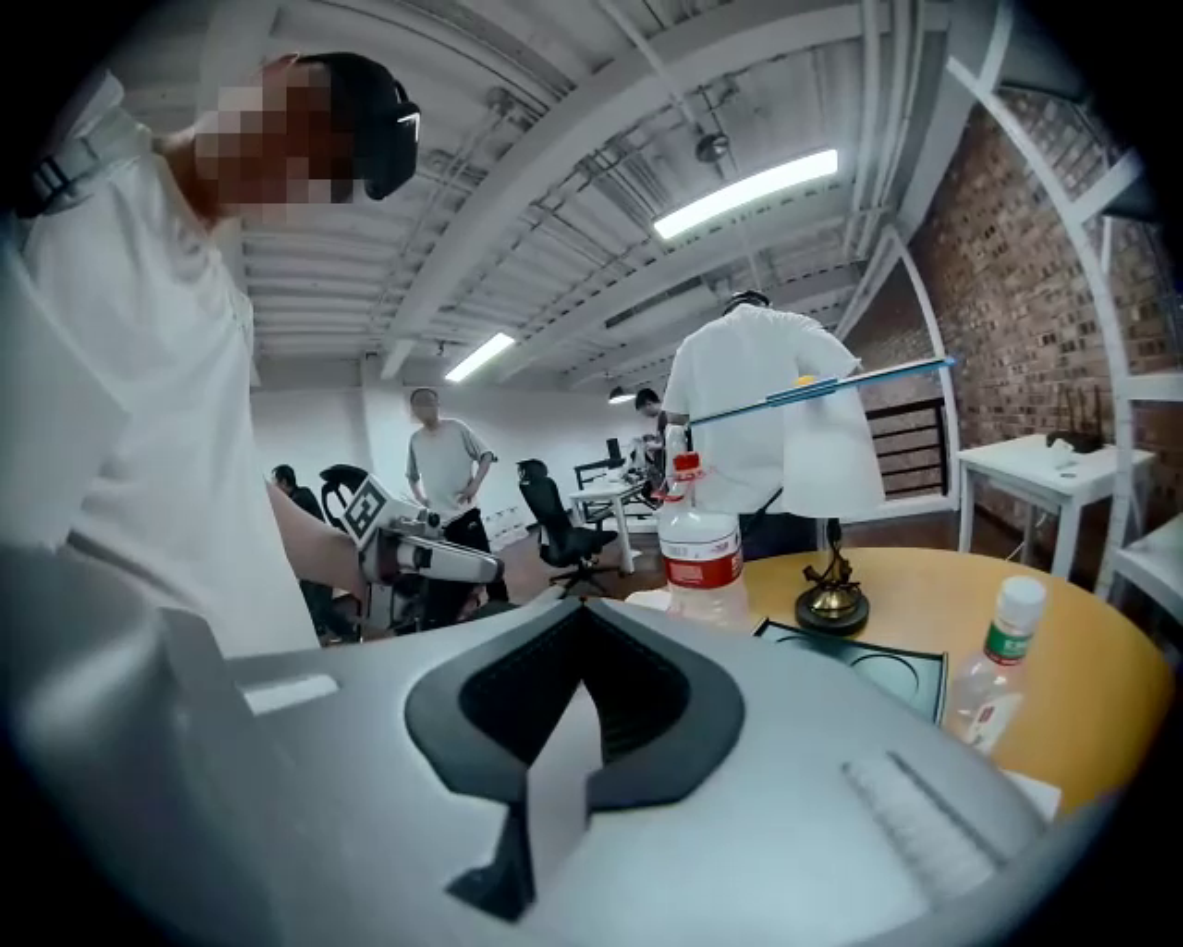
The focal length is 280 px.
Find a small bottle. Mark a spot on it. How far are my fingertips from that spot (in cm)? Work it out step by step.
Where the fingertips would meet: at (571, 597), depth ≈ 10.7 cm
Small bottle: at (699, 541), depth ≈ 29.6 cm
Ahead = object depth - fingertip depth = 29.6 - 10.7 = 18.9 cm
Right of the fingertips ≈ 13.3 cm
Down from the fingertips ≈ 3.1 cm
Distance = sqrt(ahead^2 + right^2 + down^2) = sqrt(18.9^2 + 13.3^2 + 3.1^2) = 23.3 cm
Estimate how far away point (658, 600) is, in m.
0.44
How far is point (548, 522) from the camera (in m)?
2.17
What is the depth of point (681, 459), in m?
0.33
